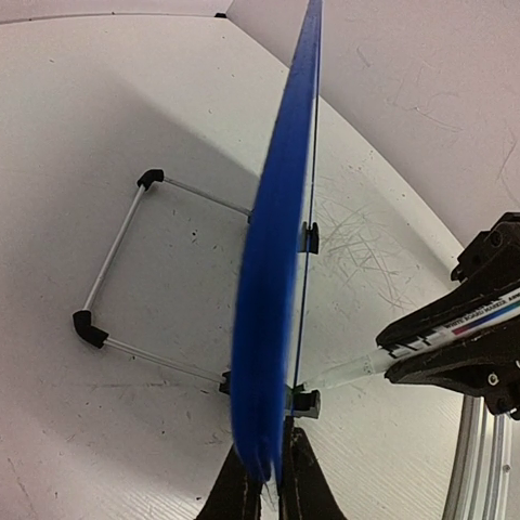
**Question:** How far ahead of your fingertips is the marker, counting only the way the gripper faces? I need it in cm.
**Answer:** 4.6 cm

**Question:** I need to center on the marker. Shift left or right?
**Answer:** right

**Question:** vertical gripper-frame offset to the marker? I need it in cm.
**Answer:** 1.3 cm up

